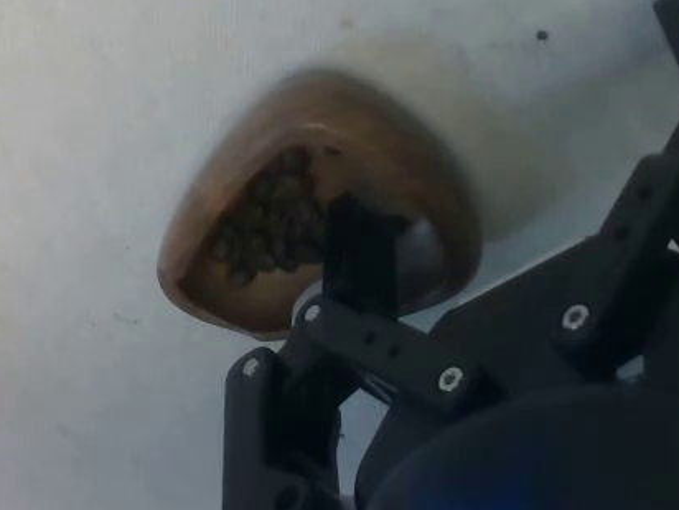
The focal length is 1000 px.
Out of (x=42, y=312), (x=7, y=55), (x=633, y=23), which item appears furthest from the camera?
(x=42, y=312)

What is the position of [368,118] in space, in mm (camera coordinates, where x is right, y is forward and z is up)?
(7, 249, 34)

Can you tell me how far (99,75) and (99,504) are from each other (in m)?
0.214

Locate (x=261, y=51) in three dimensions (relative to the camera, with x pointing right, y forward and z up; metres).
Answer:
(-0.020, 0.259, 0.052)

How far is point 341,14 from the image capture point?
248mm

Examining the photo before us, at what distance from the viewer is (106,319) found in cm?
33.8

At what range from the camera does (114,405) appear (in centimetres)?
37.0

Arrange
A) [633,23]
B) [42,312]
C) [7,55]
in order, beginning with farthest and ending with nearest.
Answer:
1. [42,312]
2. [7,55]
3. [633,23]

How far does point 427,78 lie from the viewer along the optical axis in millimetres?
259

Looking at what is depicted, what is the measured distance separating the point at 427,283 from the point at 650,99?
0.078 meters

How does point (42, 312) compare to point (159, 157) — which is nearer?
point (159, 157)

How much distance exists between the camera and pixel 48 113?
0.920 ft

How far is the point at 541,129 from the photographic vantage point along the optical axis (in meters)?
0.266

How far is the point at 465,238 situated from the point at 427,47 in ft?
0.170

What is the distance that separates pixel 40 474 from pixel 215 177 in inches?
7.78

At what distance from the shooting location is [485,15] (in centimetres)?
24.4

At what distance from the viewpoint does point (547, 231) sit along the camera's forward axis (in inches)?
11.43

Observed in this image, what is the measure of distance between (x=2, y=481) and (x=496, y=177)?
0.251 m

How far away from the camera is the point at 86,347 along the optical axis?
349 millimetres

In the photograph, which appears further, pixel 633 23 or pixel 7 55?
pixel 7 55

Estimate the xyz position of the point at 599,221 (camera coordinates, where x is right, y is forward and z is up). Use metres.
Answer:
(0.075, 0.285, 0.009)

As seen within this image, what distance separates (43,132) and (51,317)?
0.258 ft
